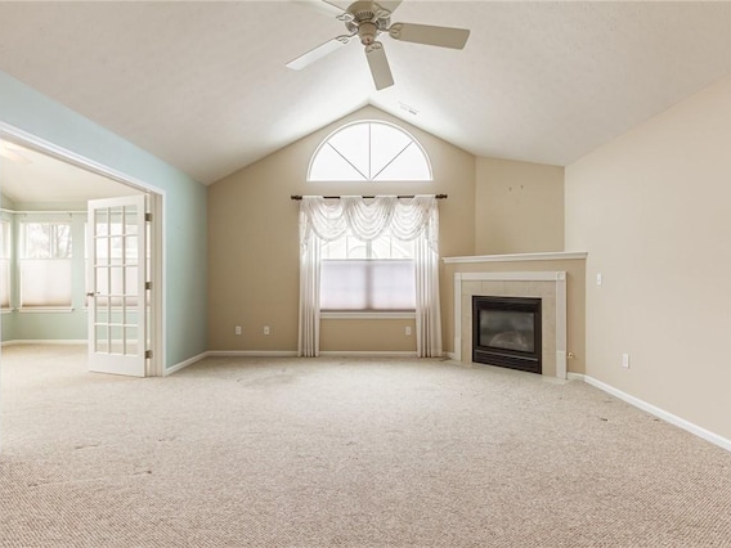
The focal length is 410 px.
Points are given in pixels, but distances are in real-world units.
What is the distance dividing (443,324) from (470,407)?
2.26 meters

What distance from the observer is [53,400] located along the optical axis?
148 inches

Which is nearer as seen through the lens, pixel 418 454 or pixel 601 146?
pixel 418 454

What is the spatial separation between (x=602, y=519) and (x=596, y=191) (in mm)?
3522

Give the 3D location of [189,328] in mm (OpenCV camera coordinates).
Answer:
(-2299, 716, 5381)

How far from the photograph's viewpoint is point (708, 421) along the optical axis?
9.72 ft

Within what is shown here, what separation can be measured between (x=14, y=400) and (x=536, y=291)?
5438 mm

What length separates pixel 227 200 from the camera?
5.92m

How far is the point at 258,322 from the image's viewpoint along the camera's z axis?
589 centimetres

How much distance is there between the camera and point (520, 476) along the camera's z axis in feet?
7.69

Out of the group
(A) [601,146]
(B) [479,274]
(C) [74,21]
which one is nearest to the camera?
(C) [74,21]

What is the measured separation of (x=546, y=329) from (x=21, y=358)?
23.1ft

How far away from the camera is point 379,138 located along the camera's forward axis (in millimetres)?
6039

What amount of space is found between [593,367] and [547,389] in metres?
0.64

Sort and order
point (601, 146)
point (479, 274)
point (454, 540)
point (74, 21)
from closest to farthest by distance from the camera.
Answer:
point (454, 540)
point (74, 21)
point (601, 146)
point (479, 274)

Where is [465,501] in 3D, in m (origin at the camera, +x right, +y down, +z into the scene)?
(0.50, 1.13, 2.08)

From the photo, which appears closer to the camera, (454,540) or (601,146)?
(454,540)

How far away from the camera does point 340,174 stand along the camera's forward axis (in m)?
5.98

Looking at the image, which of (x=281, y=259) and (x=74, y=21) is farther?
(x=281, y=259)

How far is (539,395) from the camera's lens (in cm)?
401

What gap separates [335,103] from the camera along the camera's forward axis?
5284mm

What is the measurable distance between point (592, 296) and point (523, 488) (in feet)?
9.53

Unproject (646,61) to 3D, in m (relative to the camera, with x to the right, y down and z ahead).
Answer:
(1.99, -1.51, 2.97)
